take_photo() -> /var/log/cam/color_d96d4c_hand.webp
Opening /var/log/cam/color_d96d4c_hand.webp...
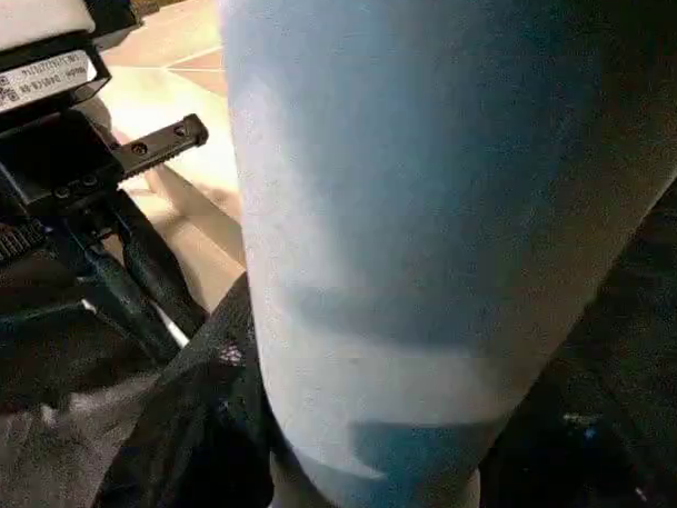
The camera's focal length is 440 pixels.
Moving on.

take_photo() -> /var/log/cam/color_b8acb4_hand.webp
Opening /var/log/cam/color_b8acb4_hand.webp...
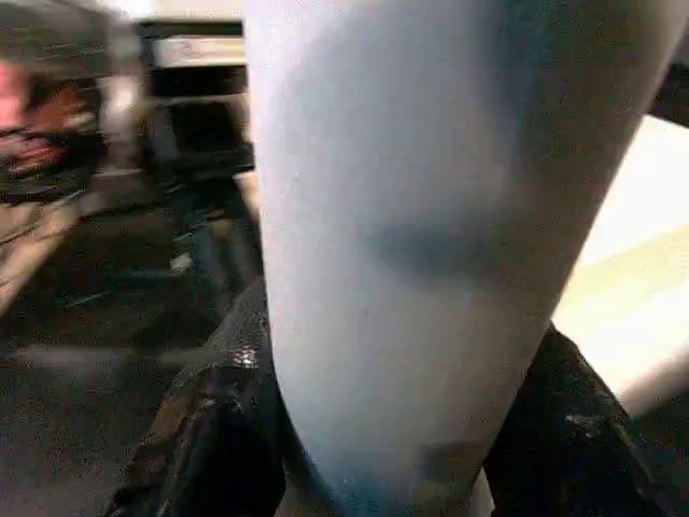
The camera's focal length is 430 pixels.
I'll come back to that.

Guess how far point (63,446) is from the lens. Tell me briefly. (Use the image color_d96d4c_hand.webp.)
The camera sees point (63,446) at a depth of 18.8 cm.
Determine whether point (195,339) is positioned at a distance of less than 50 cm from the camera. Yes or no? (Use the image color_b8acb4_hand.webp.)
yes
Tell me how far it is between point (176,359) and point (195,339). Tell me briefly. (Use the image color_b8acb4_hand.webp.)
The estimated distance from point (195,339) to point (176,359) is 1.4 cm.
